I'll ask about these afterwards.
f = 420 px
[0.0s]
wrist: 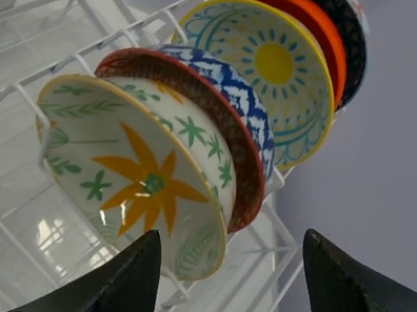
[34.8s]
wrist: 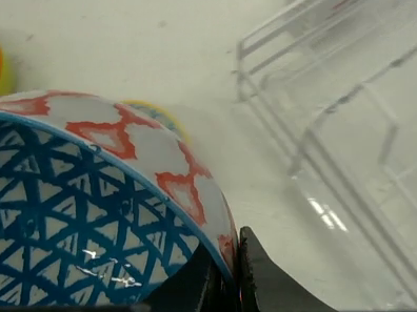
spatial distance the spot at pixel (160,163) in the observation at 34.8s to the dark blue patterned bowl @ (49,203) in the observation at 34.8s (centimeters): 8.4
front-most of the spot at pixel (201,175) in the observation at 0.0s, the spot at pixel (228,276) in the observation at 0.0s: spot at pixel (201,175) in the observation at 0.0s
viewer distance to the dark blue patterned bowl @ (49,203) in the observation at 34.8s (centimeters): 16.8
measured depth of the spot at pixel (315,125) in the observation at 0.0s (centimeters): 26.9
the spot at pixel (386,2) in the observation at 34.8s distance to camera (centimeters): 48.2
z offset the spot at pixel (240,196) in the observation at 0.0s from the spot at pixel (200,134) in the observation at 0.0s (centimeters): 2.8
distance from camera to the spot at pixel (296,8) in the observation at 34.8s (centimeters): 37.1
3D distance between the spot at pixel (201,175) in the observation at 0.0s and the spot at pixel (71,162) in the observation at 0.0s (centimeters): 10.5
